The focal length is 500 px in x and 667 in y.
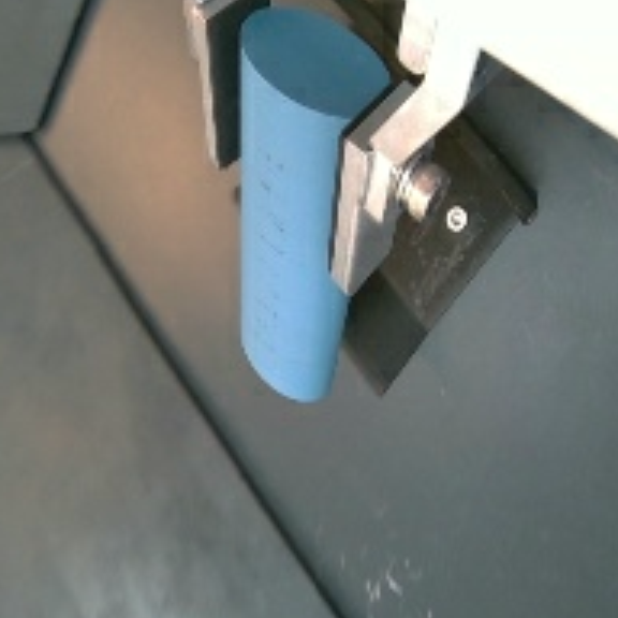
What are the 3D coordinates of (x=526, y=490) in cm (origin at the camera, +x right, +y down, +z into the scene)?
(11.9, 7.5, 28.7)

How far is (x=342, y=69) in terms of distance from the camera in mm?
128

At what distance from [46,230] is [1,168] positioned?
0.186ft

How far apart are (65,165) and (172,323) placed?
131mm

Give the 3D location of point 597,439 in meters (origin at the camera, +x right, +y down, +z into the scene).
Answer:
(0.148, 0.050, 0.269)

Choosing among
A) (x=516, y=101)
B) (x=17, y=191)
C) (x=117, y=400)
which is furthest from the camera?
(x=17, y=191)

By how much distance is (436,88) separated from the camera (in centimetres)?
9.6

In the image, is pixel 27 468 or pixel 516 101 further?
pixel 27 468

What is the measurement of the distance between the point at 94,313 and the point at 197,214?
0.10 m

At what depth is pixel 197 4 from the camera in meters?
0.12

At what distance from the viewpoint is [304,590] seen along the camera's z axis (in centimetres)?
33.7

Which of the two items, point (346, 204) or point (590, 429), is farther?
point (590, 429)

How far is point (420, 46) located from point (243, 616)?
0.993ft

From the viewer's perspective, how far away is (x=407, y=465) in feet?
1.02

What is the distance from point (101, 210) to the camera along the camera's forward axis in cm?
37.6

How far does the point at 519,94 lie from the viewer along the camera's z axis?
0.26 metres

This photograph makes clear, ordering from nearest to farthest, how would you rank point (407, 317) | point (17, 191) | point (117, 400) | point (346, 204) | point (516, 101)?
point (346, 204) → point (516, 101) → point (407, 317) → point (117, 400) → point (17, 191)

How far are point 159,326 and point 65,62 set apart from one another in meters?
0.17

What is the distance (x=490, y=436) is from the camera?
29.0 cm

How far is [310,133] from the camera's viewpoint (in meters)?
0.12

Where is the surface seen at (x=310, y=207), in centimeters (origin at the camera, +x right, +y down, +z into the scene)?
(0.0, -2.0, 13.2)

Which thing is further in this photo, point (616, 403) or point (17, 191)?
point (17, 191)

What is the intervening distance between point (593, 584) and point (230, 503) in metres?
0.21
